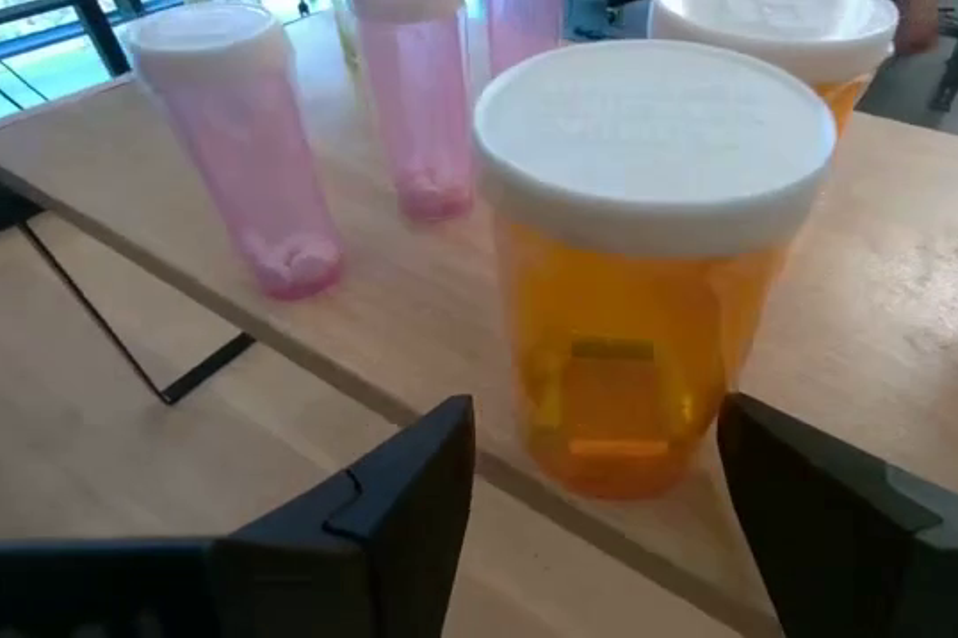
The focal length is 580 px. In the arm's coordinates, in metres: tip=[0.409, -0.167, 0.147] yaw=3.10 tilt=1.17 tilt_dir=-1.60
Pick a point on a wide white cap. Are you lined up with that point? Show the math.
Wide white cap: pixel (205, 41)
Where the gripper would land if lowered straight down: (606, 416)
Error right in the image ≈ -0.072 m
Error up in the image ≈ 0.042 m
Image right, in the arm's axes = (cos(yaw), sin(yaw)) = (cos(3.10), sin(3.10)) = (-0.999, 0.042)
Image up, in the arm's axes = (-sin(yaw), cos(yaw)) = (-0.042, -0.999)
Move = error right * image right + error up * image up = -0.072 * (-0.999, 0.042) + 0.042 * (-0.042, -0.999) = (0.070, -0.045) m
Target = tip + move = (0.409, -0.167) + (0.070, -0.045) = (0.479, -0.212) m
Distance to move = sqrt(0.070^2 + (-0.045)^2) = 0.083 m
Lined up (within 0.02 m)? 0.083 >= 0.02, so no
